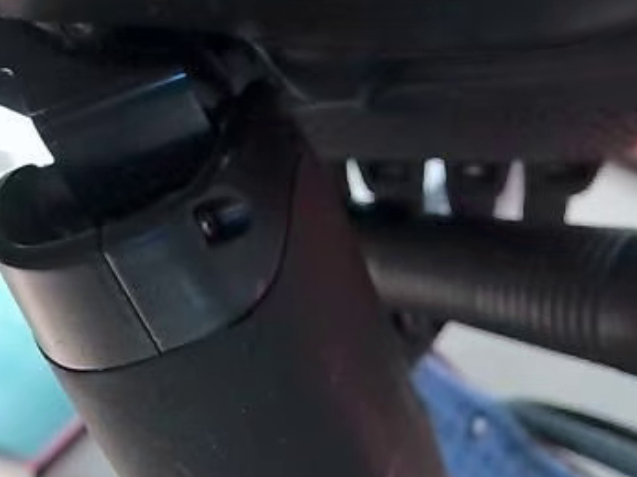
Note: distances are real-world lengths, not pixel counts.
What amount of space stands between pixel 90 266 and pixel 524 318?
8.2cm

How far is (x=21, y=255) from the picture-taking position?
64 mm

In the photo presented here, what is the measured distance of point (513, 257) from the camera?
0.114 m

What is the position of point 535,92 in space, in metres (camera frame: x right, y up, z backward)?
(0.026, 0.017, -0.067)

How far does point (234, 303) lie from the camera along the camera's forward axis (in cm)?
6.3

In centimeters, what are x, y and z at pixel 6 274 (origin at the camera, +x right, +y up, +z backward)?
(-3.3, -0.4, -6.5)

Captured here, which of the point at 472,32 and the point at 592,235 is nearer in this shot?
the point at 472,32

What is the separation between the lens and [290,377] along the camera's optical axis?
65mm

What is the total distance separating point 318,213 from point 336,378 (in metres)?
0.021

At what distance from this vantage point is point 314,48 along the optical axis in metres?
0.064

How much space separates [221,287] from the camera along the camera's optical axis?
0.062 metres

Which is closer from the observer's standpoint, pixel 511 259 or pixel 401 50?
pixel 401 50

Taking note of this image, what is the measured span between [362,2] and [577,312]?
0.240 feet

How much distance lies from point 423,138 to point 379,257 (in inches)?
2.04

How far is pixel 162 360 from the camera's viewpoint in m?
0.064

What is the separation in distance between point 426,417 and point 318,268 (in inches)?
1.19

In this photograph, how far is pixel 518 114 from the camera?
0.073m

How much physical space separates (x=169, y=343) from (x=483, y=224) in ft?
0.261

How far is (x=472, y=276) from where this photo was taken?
11.9 cm

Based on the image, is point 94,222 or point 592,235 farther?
point 592,235

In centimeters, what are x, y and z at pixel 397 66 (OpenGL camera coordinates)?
(0.9, 2.0, -6.8)
